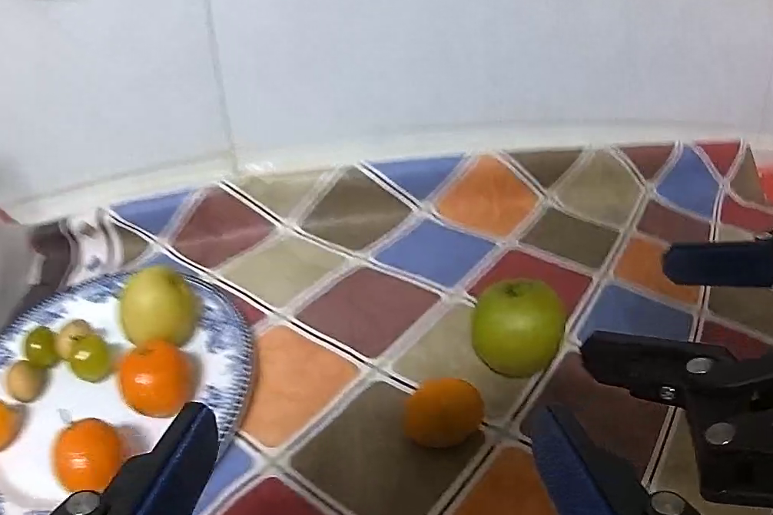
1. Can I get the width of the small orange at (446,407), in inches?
Best guess: 1.4 in.
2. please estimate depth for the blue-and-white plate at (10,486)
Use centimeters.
18.0 cm or so.
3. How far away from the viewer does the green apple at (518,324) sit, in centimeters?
I'd estimate 21.7 cm.
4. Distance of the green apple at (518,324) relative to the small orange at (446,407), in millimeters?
approx 54 mm
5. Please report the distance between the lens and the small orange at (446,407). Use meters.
Its depth is about 0.198 m.
